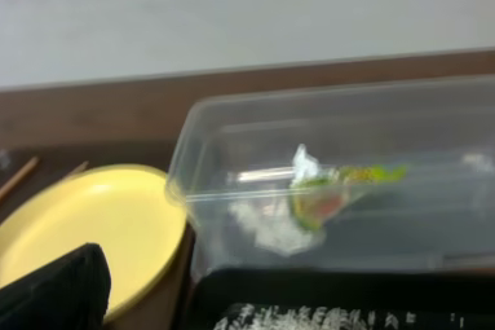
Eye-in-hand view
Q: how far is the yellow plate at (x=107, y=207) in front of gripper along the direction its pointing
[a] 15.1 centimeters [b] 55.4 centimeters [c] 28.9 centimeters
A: [c]
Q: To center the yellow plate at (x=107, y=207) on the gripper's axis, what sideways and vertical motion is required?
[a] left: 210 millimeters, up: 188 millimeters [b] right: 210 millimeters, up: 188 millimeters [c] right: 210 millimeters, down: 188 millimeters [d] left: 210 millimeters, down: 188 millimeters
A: [d]
